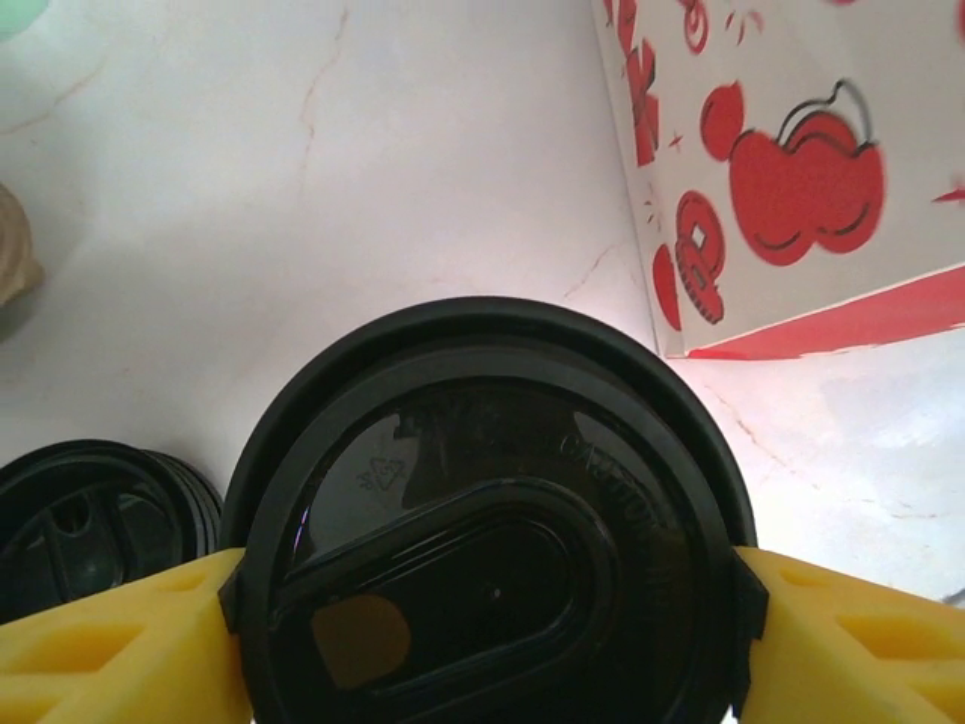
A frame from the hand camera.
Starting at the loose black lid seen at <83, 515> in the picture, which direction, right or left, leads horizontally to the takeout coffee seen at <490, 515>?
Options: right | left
right
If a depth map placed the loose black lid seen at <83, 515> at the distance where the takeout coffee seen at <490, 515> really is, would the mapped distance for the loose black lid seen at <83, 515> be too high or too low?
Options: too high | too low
too low
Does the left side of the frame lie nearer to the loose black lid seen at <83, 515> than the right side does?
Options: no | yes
yes
